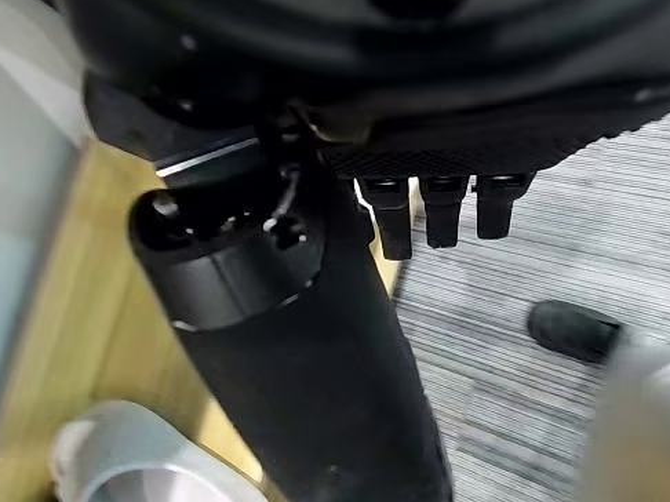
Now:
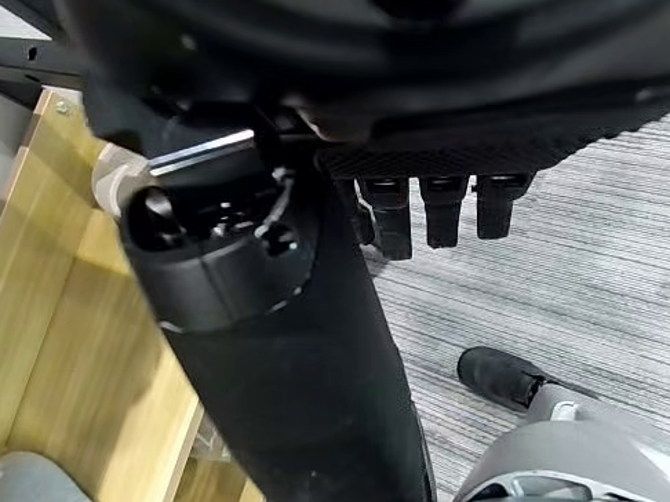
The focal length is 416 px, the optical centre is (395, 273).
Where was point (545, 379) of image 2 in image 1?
[621, 328]
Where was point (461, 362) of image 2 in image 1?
[530, 316]
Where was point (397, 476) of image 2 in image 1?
on the gripper
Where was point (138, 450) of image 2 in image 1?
hidden
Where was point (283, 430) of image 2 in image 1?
on the gripper
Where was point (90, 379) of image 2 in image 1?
hidden
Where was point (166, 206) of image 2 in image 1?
on the gripper
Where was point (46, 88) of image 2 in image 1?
hidden
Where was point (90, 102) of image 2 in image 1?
on the gripper
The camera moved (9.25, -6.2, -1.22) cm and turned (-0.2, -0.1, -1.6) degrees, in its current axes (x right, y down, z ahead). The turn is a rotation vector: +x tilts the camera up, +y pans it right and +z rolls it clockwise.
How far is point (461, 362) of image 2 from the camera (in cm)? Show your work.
Match in image 1: (530, 316)
Lens distortion: small
Without the rotation = (530, 316) rotated by (0.2, 0.1, 1.6) degrees = (530, 318)
Parallax in x = 530 - 461 = 69 px
Pixels from centre = 530 - 395 = 135 px
Depth = (focal length * move right - pixels from centre * move ahead) / parallax = (416 * 9.25 - 135 * (-1.22)) / 69 = (3848 - (-164.7)) / 69 = 4012.7 / 69 = 58.2 cm
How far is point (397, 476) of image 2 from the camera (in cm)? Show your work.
Match in image 1: it moves with the camera, so can't triangulate
Depth: about 8.4 cm
